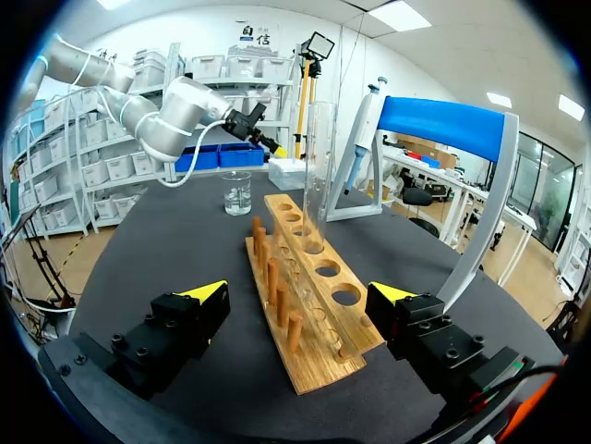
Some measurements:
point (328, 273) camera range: 267 mm
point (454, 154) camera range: 3828 mm
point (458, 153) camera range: 3843 mm
